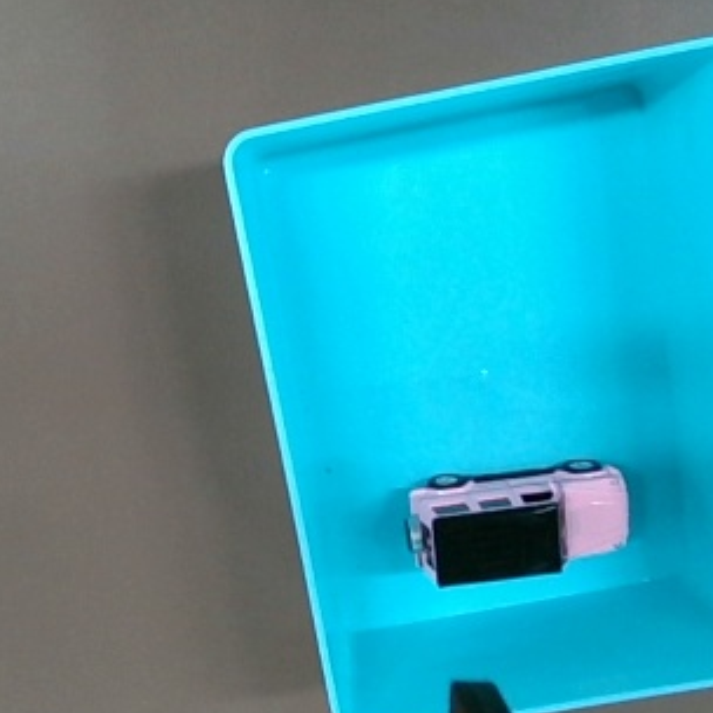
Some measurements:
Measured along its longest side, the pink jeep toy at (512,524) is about 123 mm.
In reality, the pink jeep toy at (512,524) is 62 mm wide.
